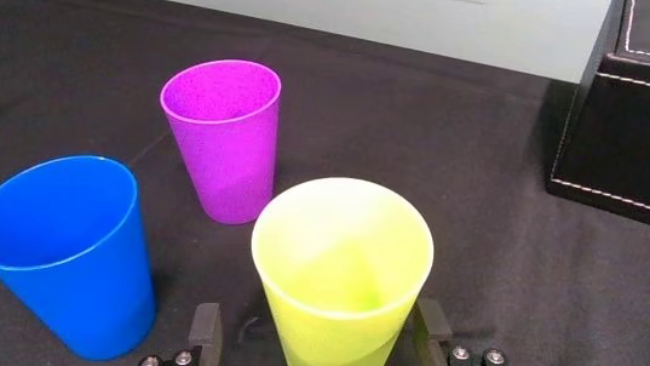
- How far does the blue cup seen at (x=57, y=233) sit from the yellow-green cup seen at (x=343, y=249)? Roughly is fine.
- 5 inches.
- What's the real length of the purple cup seen at (x=222, y=106), longest dimension? Roughly is fine.
- 4 inches.
- Is the purple cup seen at (x=222, y=106) more than 4 inches wide, edge to edge? Write 1 for yes and 0 for no.
- 0
